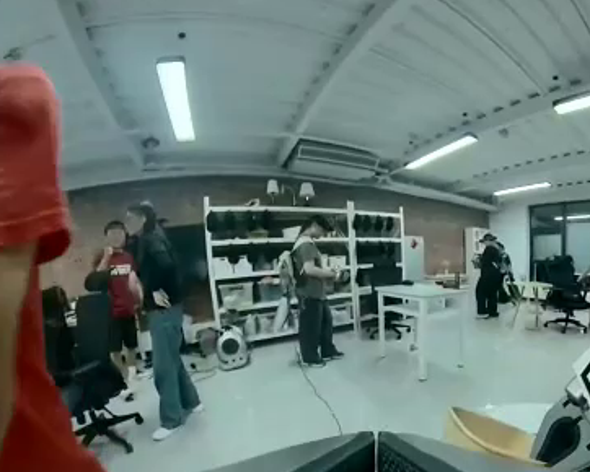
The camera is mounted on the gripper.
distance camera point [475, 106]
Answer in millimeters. around 2499 millimeters
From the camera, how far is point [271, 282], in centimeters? around 348.6 centimeters
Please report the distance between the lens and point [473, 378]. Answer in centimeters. around 159.8 centimeters
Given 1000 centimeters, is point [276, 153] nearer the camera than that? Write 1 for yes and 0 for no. 1
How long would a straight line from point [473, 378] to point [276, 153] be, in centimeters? around 430.4 centimeters
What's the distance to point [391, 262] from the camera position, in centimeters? around 404.5 centimeters
